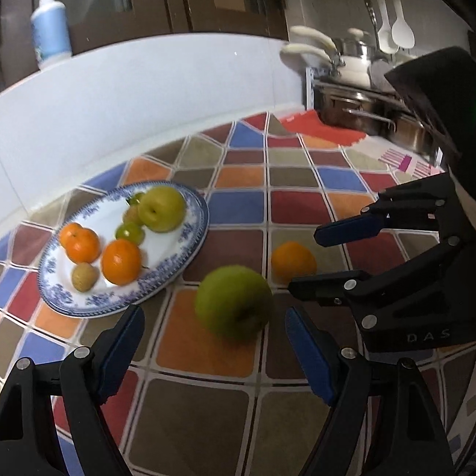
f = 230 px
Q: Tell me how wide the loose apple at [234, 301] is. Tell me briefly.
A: The loose apple at [234, 301] is approximately 4.9 centimeters in width.
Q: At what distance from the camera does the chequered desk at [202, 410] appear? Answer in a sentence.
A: Relative to the camera, the chequered desk at [202, 410] sits at a depth of 11.5 centimeters.
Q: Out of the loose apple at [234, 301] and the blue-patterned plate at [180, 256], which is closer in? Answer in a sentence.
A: Between the loose apple at [234, 301] and the blue-patterned plate at [180, 256], the one that comes first in depth is the loose apple.
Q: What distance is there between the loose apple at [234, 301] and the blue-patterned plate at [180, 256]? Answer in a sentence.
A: As the crow flies, the loose apple at [234, 301] to the blue-patterned plate at [180, 256] is 8.5 centimeters.
